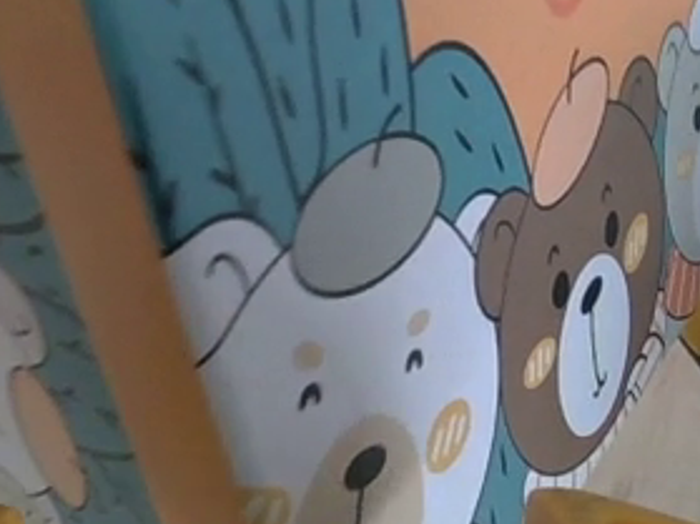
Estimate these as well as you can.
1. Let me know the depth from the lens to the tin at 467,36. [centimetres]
It's about 9.4 centimetres away.
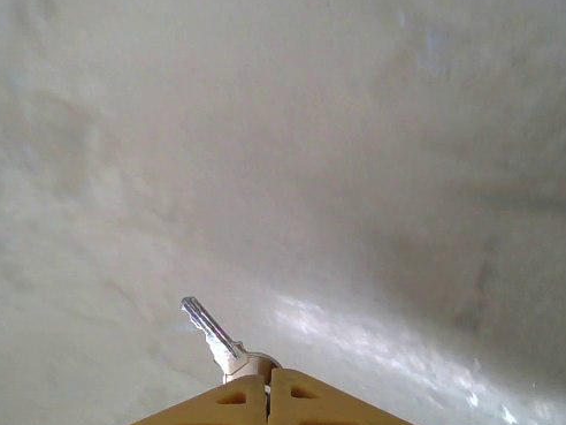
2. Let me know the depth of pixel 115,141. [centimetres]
It's about 16.9 centimetres away.
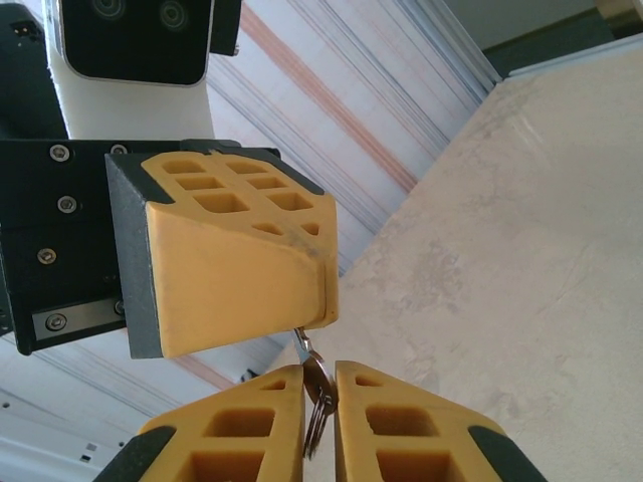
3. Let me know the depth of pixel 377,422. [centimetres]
It's about 7.3 centimetres away.
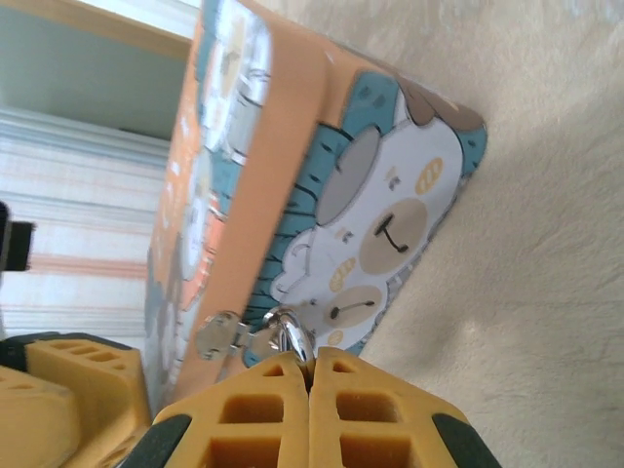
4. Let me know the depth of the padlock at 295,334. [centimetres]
It's about 9.3 centimetres away.
